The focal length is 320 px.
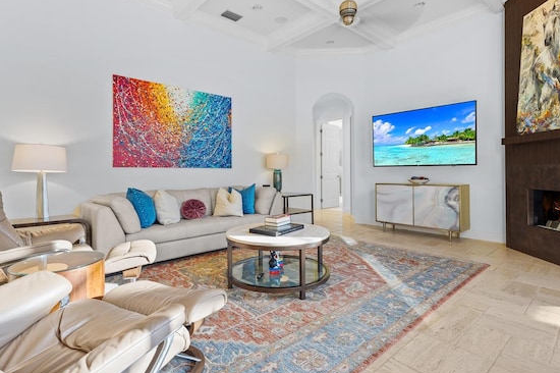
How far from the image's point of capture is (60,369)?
1082mm

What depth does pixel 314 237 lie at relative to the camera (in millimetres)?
2601

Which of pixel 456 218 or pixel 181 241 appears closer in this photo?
pixel 181 241

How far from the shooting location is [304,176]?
20.1 feet

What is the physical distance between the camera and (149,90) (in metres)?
4.09

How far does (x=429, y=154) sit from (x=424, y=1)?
207cm

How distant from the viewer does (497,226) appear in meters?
4.33

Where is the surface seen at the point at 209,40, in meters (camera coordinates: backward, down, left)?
(-4.74, -2.18, 1.06)

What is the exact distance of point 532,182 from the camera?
3665 mm

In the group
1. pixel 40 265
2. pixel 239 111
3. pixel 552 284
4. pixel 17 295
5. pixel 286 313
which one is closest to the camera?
pixel 17 295

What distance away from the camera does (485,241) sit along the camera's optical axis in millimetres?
4393

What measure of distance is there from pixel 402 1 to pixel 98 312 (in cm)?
471

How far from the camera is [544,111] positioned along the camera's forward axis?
134 inches

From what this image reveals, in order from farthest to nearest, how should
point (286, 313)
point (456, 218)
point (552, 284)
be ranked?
point (456, 218)
point (552, 284)
point (286, 313)

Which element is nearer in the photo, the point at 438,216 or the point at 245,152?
the point at 438,216

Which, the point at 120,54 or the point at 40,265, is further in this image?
the point at 120,54

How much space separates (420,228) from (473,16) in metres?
3.11

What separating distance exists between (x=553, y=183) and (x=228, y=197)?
3.63m

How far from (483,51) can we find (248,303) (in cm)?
446

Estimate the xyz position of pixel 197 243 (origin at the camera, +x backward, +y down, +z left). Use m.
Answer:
(-3.63, 0.63, 0.94)

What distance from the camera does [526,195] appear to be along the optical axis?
3.76 m

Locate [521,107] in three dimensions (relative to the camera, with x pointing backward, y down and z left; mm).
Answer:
(-3719, -912, -2789)

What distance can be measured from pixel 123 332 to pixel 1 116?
128 inches
